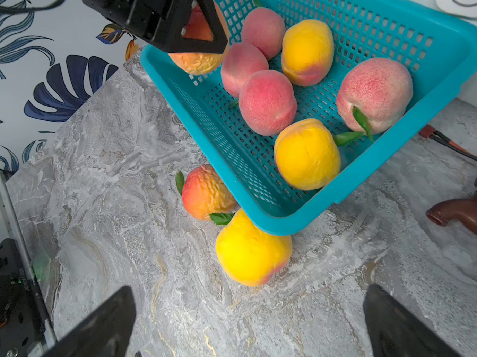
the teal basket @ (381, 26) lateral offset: 0.15 m right.
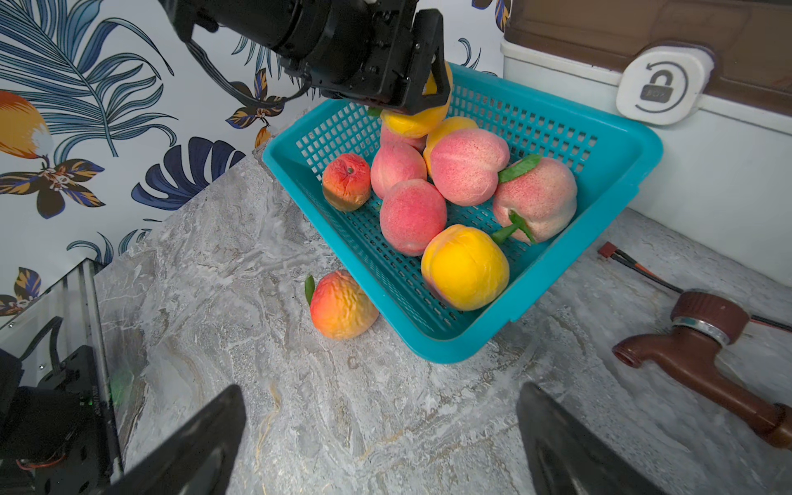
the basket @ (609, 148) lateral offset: 0.20 m right.
